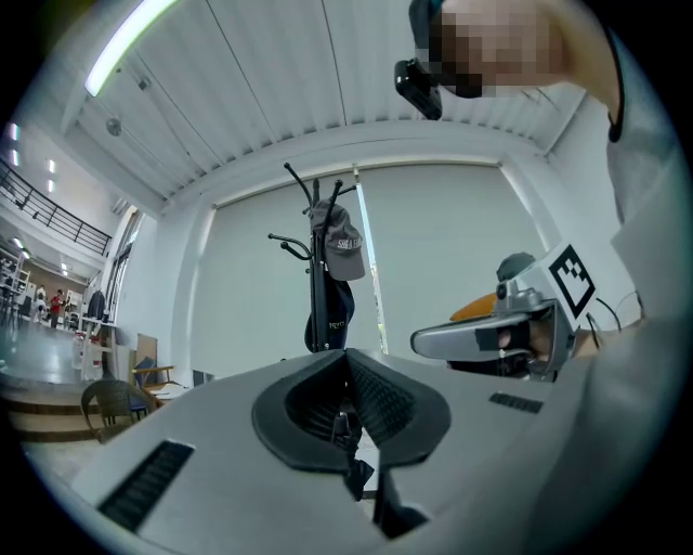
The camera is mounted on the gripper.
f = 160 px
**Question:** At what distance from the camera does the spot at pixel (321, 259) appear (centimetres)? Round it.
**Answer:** 50

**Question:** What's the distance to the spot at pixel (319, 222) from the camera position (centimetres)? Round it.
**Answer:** 49

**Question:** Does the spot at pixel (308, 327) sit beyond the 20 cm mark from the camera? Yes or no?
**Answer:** yes

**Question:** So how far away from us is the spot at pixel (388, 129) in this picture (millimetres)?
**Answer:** 1237

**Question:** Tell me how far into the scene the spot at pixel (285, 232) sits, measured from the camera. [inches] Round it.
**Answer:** 52

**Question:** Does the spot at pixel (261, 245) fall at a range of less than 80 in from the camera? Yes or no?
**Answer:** yes

